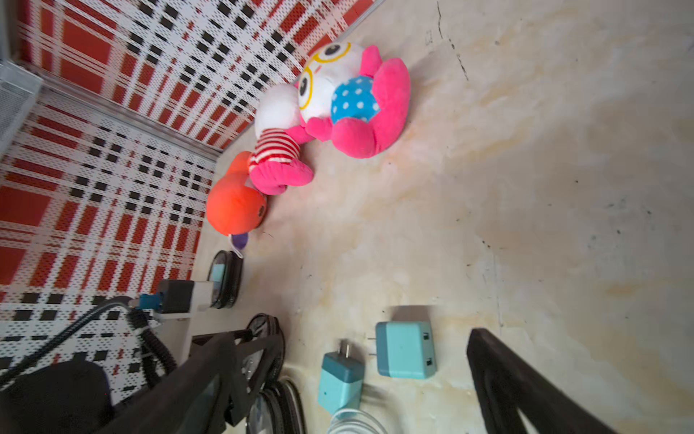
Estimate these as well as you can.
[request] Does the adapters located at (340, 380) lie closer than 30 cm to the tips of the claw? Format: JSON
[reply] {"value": true}
